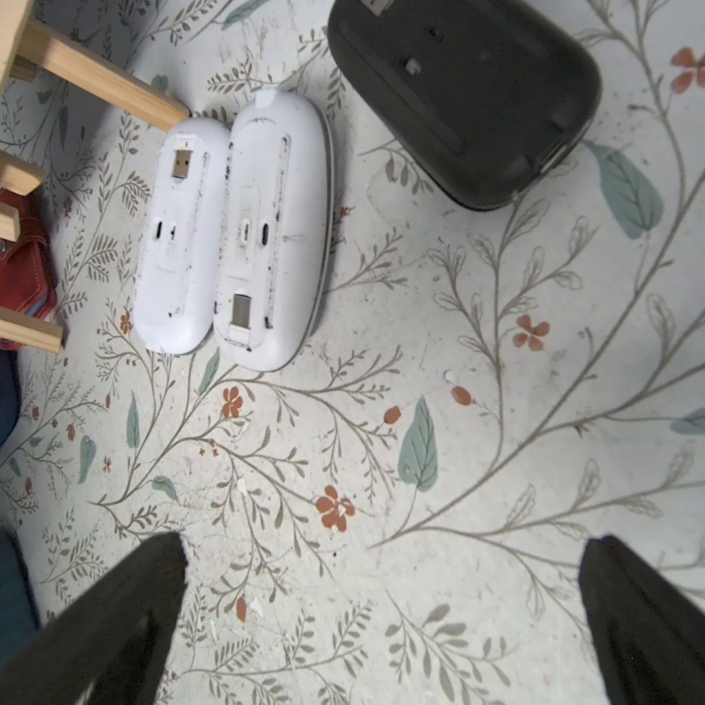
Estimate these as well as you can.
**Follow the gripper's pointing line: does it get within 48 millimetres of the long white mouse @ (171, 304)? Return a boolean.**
false

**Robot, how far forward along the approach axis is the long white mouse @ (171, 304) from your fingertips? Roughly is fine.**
about 128 millimetres

